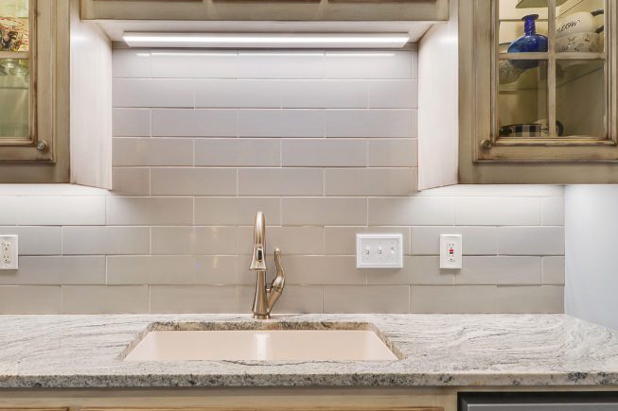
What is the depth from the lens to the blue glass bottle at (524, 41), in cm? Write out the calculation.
Opposite edges: (538, 15), (512, 65)
True span parallel to the image plane ≈ 14.1 cm
Apparent span = √((538 - 512)² + (65 - 15)²) = 56 px
Focal length ≈ 650 px
Depth = focal length · true span / apparent span = 650 · 14.1 / 56 = 163.7 cm
